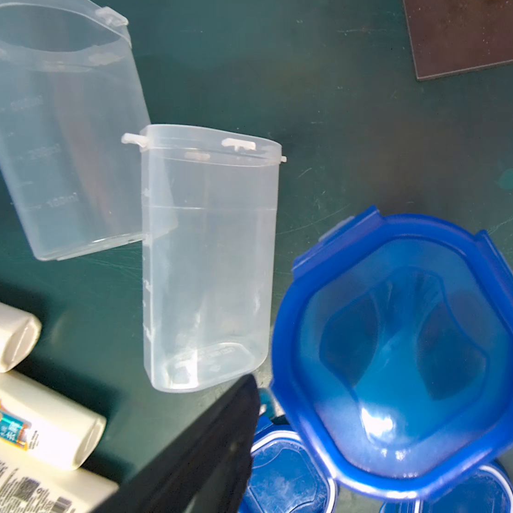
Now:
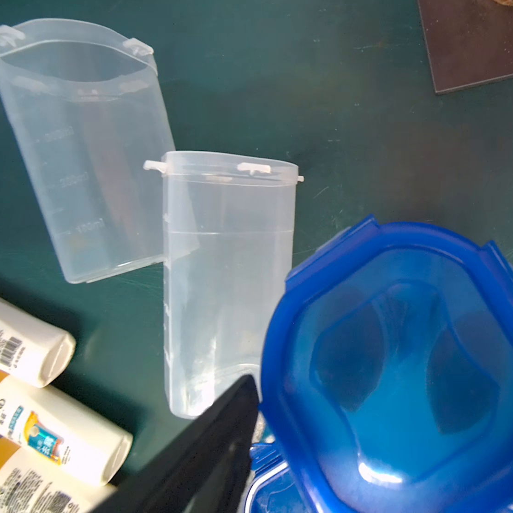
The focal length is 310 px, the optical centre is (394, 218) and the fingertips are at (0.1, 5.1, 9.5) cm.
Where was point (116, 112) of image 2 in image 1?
[88, 83]
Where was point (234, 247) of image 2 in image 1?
[216, 226]
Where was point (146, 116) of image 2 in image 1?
[120, 89]
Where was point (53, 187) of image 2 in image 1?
[21, 159]
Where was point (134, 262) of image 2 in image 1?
[109, 239]
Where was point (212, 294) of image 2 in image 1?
[194, 272]
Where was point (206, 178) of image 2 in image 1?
[186, 156]
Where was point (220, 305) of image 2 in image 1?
[202, 284]
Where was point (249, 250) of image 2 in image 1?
[232, 229]
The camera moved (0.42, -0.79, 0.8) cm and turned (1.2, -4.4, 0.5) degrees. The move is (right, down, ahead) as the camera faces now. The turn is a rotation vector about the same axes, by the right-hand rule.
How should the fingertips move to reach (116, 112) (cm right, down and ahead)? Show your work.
Match in image 1: (88, 83)
Lens distortion: small
Without the rotation = (88, 83) rotated by (-1.2, 4.4, -0.5) degrees = (133, 102)
Parallax in x = 133 - 116 = 17 px
Pixels from centre = 133 - 394 = -261 px
Depth = (focal length · move right - pixels from centre · move ahead) / parallax = (310 · 0.42 - (-261) · 0.8) / 17 = (130.2 - (-208.8)) / 17 = 339 / 17 = 19.9 cm
Right of the camera ≈ -17.9 cm
Down from the camera ≈ -6.3 cm
From the fingertips = (right, down, depth) - fingertips = (-17.9, -6.3, 19.9) - (0.1, 5.1, 9.5) = (-18.0, -11.4, 10.4) cm
Would closing now pinch that exact spot? no
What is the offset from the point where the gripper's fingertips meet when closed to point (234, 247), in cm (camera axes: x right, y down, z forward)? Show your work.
Match in image 1: (216, 226)
Lens distortion: small, but non-square pixels can throw off triangulation
Estimated depth ≈ 18.1 cm
Right of the camera = (x - centre x) · depth / focal length = (234 - 394) · 18.1 / 310 = -9.3 cm
Down from the camera = (y - centre y) · depth / focal length = (247 - 218) · 18.1 / 310 = 1.7 cm
From the fingertips = (right, down, depth) - fingertips = (-9.3, 1.7, 18.1) - (0.1, 5.1, 9.5) = (-9.4, -3.4, 8.6) cm
Would closing now pinch that exact spot? no
